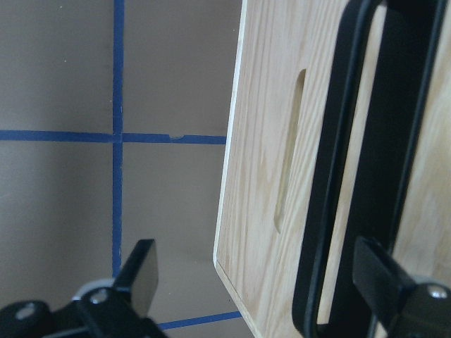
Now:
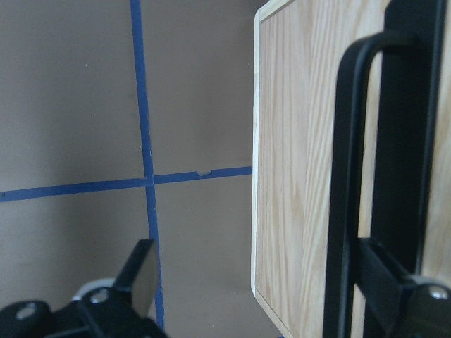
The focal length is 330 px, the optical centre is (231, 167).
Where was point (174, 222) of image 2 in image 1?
[140, 184]
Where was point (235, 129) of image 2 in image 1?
[213, 95]
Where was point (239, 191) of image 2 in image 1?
[211, 161]
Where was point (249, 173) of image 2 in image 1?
[222, 143]
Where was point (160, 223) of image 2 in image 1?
[125, 183]
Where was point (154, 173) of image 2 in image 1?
[123, 130]
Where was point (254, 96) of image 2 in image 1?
[235, 63]
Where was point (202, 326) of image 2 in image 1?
[159, 292]
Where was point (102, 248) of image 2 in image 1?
[62, 202]
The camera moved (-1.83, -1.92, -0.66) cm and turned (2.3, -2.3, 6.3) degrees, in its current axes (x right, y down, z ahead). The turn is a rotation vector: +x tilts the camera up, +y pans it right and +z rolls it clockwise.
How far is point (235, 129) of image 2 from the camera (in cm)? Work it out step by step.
Match in image 1: (213, 95)
Lens distortion: small
Without the rotation = (213, 95) rotated by (-2.3, 2.3, -6.3) degrees = (219, 111)
Parallax in y = 111 - 129 = -18 px
Pixels from centre = 111 - 167 = -56 px
Depth = (focal length * move down - pixels from centre * move ahead) / parallax = (330 * (-1.92) - (-56) * (-0.66)) / (-18) = (-633.6 - 36.96) / (-18) = -670.56 / (-18) = 37.3 cm
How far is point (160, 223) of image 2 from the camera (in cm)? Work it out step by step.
Match in image 1: (125, 183)
Lens distortion: small
Without the rotation = (125, 183) rotated by (-2.3, 2.3, -6.3) degrees = (142, 207)
Parallax in x = 142 - 160 = -18 px
Pixels from centre = 142 - 231 = -89 px
Depth = (focal length * move right - pixels from centre * move ahead) / parallax = (330 * (-1.83) - (-89) * (-0.66)) / (-18) = (-603.9 - 58.74) / (-18) = -662.64 / (-18) = 36.8 cm
